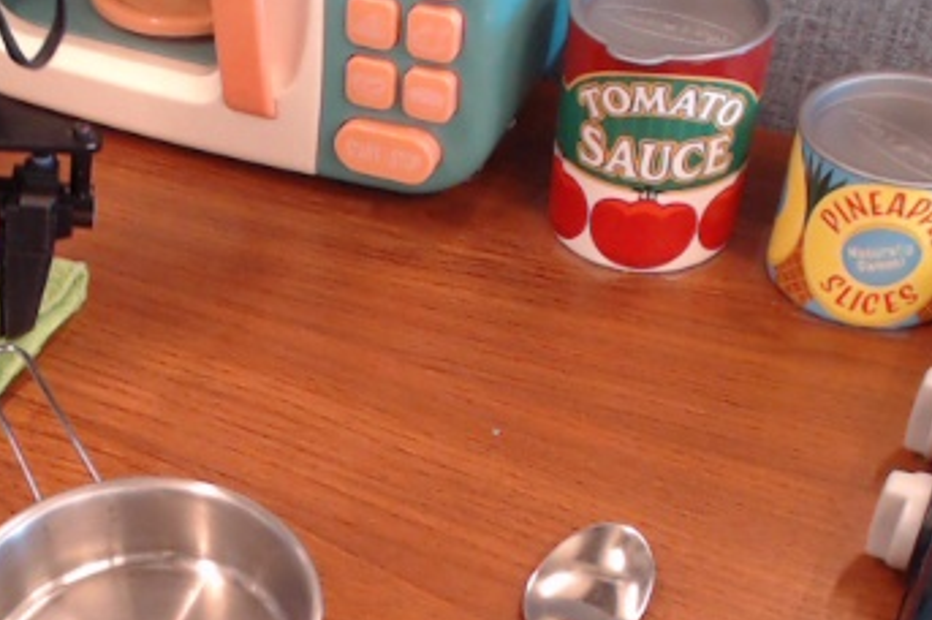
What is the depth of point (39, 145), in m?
0.483
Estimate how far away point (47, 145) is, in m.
0.483
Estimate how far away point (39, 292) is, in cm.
50.9
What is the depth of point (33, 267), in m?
0.502
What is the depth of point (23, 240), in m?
0.495
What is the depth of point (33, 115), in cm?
49.4
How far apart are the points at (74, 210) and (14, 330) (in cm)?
4.4
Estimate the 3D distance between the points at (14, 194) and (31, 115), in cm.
2.4
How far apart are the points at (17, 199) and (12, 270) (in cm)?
2.3
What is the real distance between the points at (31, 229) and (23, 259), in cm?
1.1
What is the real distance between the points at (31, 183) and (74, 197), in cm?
1.4
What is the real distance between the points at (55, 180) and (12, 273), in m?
0.031
